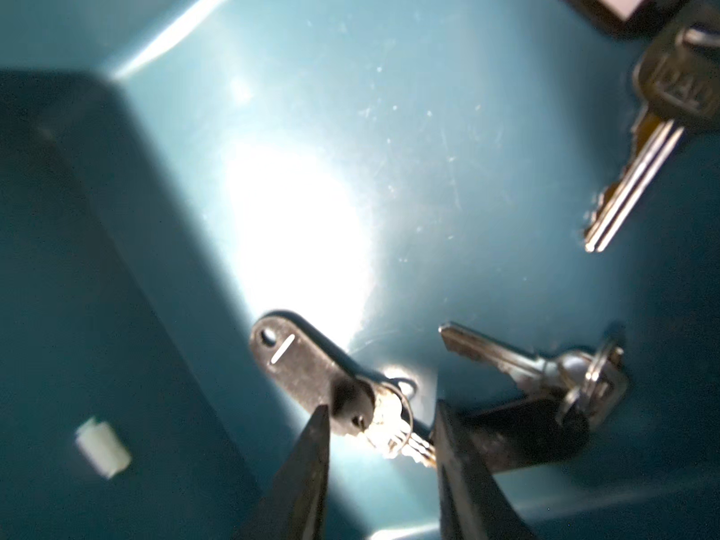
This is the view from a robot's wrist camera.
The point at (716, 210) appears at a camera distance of 7.1cm.
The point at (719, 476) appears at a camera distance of 8.3cm.
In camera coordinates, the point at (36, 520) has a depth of 7.4cm.
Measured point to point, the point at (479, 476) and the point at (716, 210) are 8.4cm apart.
